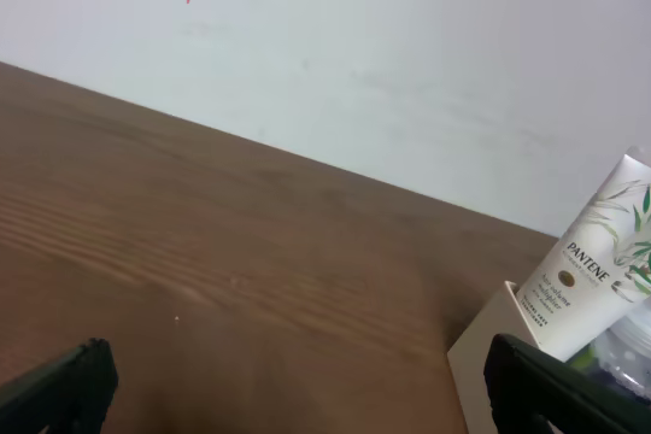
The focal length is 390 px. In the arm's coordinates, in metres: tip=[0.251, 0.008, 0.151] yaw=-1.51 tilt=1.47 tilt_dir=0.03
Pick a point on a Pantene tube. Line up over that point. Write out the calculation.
Pantene tube: pixel (605, 267)
Spot straight below the gripper: below the image
Gap right in the image ≈ 0.209 m
Gap up in the image ≈ 0.126 m
Image right, in the arm's axes = (cos(yaw), sin(yaw)) = (cos(-1.51), sin(-1.51)) = (0.061, -0.998)
Image up, in the arm's axes = (-sin(yaw), cos(yaw)) = (0.998, 0.061)
Move = gap right × image right + gap up × image up = 0.209 × (0.061, -0.998) + 0.126 × (0.998, 0.061) = (0.138, -0.201) m
Target = tip + move = (0.251, 0.008) + (0.138, -0.201) = (0.389, -0.193) m
Distance to move = √(0.138² + (-0.201)²) = 0.244 m
Lined up to begin with (within 0.02 m)? 0.244 ≥ 0.02, so no
